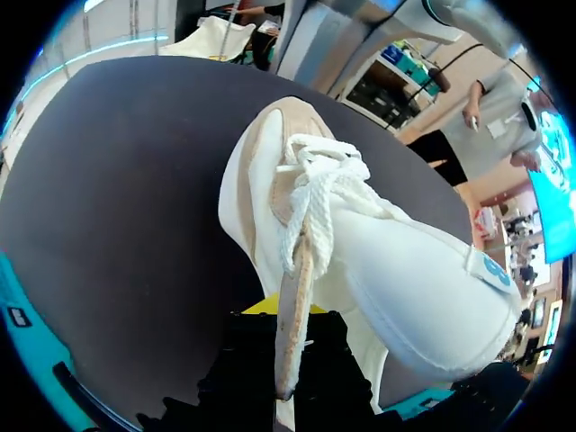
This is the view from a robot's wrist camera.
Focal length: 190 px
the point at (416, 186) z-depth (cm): 38
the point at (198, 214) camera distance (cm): 22
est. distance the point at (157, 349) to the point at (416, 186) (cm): 57
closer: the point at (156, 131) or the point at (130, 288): point at (130, 288)
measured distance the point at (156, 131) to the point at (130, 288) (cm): 23
